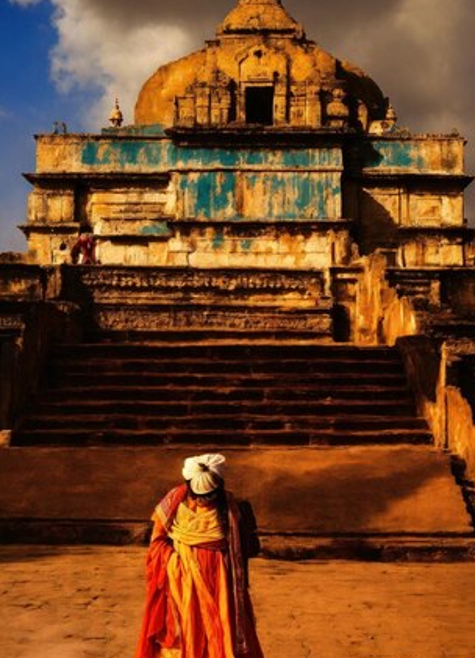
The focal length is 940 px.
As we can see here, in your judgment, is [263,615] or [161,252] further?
[161,252]

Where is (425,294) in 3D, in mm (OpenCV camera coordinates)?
(2791, -511, 13952)

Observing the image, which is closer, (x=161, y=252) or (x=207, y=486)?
(x=207, y=486)

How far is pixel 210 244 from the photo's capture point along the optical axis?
2682cm

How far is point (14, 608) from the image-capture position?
6.83 m

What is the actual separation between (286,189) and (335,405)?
53.8ft

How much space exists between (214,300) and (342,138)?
1202cm

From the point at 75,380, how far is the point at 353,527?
15.6 ft

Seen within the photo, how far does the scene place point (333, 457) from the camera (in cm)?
1014

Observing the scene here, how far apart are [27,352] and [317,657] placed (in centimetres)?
687

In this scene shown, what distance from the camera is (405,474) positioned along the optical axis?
973 centimetres

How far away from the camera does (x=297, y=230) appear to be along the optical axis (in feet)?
88.3

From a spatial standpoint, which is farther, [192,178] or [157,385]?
[192,178]

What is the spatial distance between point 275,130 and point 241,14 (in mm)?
7759

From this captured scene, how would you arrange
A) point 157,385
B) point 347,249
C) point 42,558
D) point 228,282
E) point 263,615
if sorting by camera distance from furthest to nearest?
point 347,249 → point 228,282 → point 157,385 → point 42,558 → point 263,615

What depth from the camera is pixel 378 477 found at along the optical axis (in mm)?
9683

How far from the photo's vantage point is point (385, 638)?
6.26m

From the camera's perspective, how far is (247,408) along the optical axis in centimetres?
1157

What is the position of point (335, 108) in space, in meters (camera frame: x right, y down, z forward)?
(2.98, -6.72, 28.60)

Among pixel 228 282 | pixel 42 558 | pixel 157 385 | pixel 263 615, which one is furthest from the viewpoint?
pixel 228 282

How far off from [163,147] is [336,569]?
22.9 m

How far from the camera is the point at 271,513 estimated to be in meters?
9.25

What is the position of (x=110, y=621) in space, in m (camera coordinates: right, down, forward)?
(-0.87, 1.99, 6.50)
